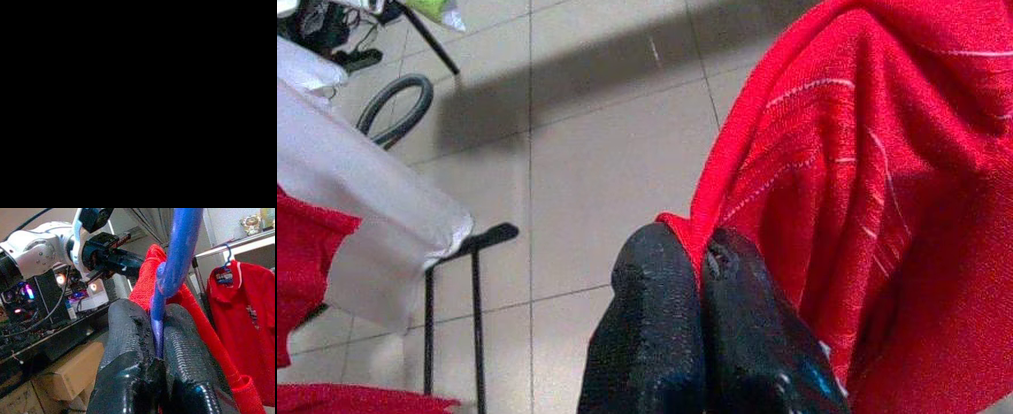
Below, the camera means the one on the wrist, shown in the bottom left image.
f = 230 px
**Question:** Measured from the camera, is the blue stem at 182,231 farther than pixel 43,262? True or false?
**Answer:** False

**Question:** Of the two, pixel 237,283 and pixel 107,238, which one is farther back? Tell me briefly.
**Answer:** Pixel 237,283.

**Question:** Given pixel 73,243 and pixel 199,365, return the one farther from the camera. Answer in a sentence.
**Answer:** I'd go with pixel 73,243.

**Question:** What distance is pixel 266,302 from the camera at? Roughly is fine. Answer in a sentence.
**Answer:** It's about 0.82 m away.

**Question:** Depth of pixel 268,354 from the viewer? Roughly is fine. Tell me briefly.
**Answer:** Depth: 0.86 m.

